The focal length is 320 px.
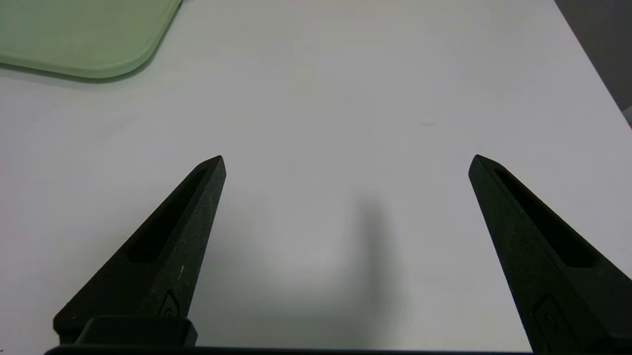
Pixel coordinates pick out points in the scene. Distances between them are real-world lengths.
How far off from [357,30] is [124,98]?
7.67 inches

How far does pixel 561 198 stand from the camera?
224 mm

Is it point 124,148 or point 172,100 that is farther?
point 172,100

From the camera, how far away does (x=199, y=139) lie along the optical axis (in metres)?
0.194

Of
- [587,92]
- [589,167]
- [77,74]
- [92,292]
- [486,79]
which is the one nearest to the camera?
[92,292]

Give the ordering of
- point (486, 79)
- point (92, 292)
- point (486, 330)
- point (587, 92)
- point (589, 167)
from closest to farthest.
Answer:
point (92, 292)
point (486, 330)
point (589, 167)
point (486, 79)
point (587, 92)

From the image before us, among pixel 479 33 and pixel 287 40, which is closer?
pixel 287 40

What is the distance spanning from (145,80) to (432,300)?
0.221 metres

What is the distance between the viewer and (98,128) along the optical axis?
0.185 meters

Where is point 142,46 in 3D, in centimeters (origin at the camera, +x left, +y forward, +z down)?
(12.2, 22.1, -9.3)

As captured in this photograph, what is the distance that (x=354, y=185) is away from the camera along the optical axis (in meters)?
0.197

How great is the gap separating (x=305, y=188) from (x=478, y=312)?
116mm

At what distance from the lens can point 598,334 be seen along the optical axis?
0.061 metres

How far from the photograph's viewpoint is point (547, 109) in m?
0.274

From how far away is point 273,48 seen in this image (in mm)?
248

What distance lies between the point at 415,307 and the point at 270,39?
8.58 inches

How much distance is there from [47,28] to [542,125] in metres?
0.373

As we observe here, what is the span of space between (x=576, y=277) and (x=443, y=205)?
135 millimetres

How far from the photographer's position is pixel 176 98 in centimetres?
20.7

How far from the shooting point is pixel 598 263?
0.072m

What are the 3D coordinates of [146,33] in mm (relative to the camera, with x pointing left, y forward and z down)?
(123, 228, -105)

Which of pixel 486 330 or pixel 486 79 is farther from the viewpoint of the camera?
pixel 486 79

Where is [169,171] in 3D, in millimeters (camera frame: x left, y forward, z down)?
(84, 180, -5)
